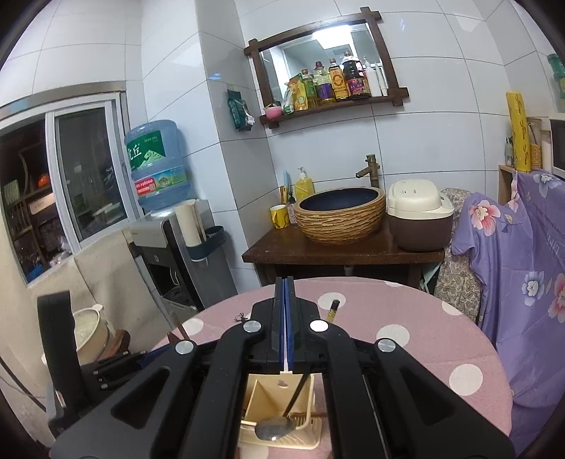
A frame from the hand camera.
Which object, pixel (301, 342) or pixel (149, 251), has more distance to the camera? pixel (149, 251)
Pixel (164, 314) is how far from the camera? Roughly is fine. 102 cm
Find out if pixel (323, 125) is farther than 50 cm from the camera yes
